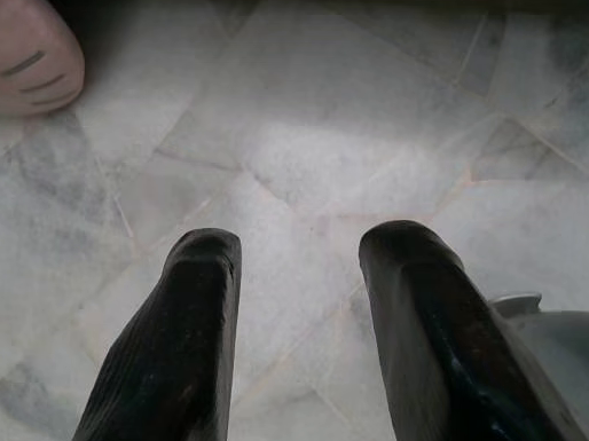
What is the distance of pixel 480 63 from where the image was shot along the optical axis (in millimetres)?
659

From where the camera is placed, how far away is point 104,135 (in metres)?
0.756

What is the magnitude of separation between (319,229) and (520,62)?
1.179ft

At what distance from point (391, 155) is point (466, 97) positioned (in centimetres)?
12.9

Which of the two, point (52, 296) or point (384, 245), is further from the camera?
point (52, 296)

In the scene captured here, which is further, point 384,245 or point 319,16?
point 319,16

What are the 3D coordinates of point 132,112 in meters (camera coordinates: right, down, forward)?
(-0.266, -0.177, 0.753)

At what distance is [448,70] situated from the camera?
66.5cm

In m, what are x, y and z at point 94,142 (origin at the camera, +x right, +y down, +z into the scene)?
(-0.332, -0.129, 0.758)

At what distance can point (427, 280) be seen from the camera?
72 mm

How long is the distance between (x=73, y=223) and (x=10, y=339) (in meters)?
0.220

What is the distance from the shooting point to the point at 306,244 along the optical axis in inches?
26.35

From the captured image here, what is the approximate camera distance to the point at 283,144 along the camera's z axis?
27.34 inches

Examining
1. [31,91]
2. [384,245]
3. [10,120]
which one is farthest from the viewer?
[10,120]

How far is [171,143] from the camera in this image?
2.395 ft

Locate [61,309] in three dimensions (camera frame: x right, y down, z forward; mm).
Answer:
(-374, 144, 730)

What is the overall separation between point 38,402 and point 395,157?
0.673 meters

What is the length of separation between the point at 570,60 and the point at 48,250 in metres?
0.827

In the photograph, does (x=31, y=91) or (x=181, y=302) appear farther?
(x=31, y=91)

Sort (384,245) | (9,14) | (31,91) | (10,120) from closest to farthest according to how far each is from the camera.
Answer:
1. (384,245)
2. (9,14)
3. (31,91)
4. (10,120)

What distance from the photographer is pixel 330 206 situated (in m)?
0.670

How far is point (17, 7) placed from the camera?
1.871 feet

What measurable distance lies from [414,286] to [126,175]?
72.8 cm
